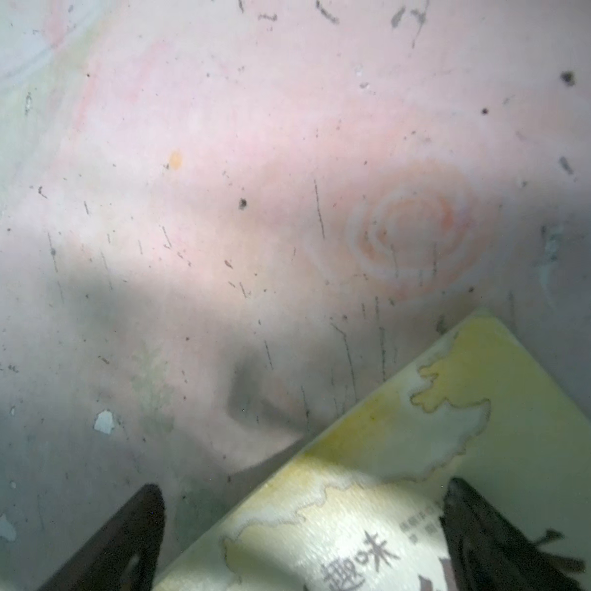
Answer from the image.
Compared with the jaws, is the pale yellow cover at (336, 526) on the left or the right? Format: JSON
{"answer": "right"}
